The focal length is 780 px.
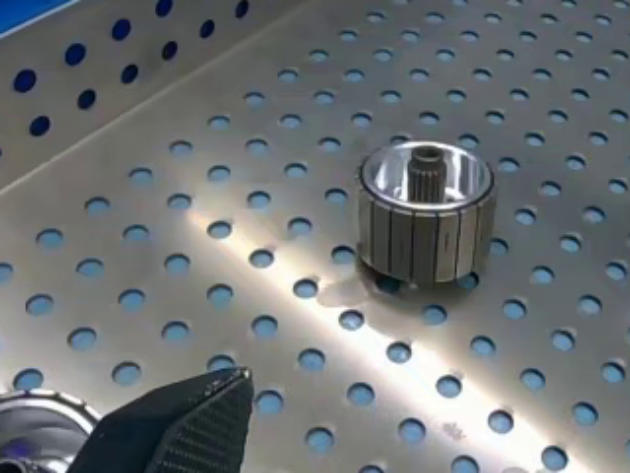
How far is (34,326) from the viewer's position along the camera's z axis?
0.704ft

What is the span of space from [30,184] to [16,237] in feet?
0.066

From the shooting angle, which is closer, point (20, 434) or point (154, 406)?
point (154, 406)

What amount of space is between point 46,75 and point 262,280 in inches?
3.30

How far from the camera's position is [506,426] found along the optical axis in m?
0.198

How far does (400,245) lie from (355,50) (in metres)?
0.110

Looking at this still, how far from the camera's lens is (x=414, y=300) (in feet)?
0.731

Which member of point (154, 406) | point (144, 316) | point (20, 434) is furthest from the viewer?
point (144, 316)

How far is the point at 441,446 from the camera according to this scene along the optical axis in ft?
0.633

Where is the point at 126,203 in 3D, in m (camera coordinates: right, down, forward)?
(-0.055, -0.009, 0.242)

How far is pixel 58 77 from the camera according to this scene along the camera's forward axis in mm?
239

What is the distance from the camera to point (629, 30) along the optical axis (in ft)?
1.043

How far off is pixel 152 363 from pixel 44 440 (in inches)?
1.54

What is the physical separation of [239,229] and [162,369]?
0.051m

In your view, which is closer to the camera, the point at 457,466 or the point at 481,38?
the point at 457,466

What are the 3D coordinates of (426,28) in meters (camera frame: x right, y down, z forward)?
(0.044, -0.080, 0.307)

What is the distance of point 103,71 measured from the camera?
25.1 centimetres

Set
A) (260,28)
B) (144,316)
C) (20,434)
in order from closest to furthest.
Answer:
(20,434) < (144,316) < (260,28)

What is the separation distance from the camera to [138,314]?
0.713 ft

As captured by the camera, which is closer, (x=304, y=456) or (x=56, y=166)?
(x=304, y=456)

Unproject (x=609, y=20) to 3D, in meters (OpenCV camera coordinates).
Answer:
(0.124, -0.091, 0.323)

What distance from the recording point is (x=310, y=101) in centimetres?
27.6

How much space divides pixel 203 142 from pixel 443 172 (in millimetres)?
84
